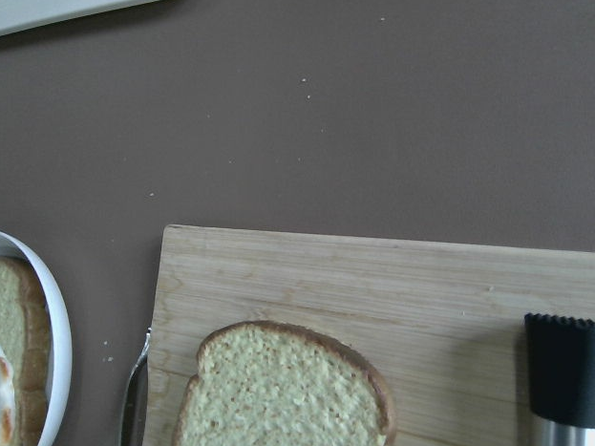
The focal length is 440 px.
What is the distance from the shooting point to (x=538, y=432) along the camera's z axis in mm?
161

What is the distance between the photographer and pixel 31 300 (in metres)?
0.314

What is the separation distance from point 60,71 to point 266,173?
0.221 m

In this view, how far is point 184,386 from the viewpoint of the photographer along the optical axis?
24.8 cm

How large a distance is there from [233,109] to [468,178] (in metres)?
0.151

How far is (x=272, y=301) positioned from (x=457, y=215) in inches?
4.10

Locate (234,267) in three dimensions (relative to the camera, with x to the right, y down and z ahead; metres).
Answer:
(-0.035, 0.025, 0.247)

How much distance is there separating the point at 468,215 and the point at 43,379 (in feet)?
0.984

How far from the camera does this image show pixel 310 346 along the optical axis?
19.4cm

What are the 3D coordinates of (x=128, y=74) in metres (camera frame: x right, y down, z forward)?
(-0.126, -0.110, 0.329)

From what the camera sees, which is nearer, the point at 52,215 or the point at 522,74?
the point at 522,74

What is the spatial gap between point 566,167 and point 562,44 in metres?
0.061

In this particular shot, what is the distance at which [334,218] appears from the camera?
0.245 meters

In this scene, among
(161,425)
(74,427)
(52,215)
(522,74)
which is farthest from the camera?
(52,215)

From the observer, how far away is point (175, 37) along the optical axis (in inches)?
12.39

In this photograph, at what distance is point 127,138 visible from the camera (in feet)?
1.049

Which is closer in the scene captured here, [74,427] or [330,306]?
[330,306]

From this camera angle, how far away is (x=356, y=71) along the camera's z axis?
0.830 ft

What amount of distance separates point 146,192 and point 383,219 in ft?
0.548

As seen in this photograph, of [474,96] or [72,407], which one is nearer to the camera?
[474,96]

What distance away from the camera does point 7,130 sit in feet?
1.251

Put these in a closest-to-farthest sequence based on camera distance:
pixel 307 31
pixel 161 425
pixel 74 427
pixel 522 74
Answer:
pixel 522 74 < pixel 161 425 < pixel 307 31 < pixel 74 427

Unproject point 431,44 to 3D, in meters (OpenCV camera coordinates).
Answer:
(0.072, -0.096, 0.237)
